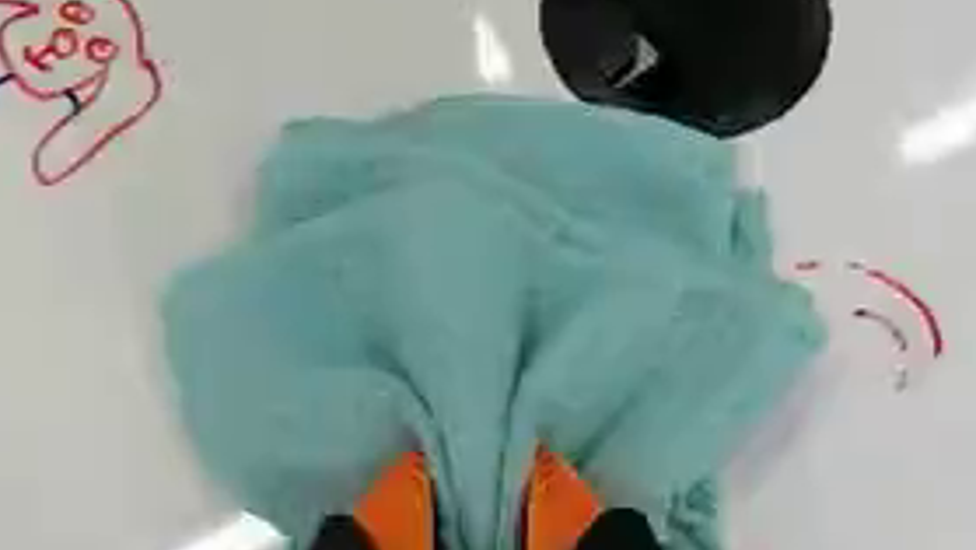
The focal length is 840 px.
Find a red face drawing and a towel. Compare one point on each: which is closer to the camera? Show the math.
Red face drawing: at (68, 40), depth ≈ 26.6 cm
Towel: at (463, 278), depth ≈ 19.5 cm
Depths: 19.5 < 26.6
Closer to the camera: towel
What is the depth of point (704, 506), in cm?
20.2
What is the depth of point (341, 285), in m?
0.207
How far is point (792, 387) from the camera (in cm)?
22.0
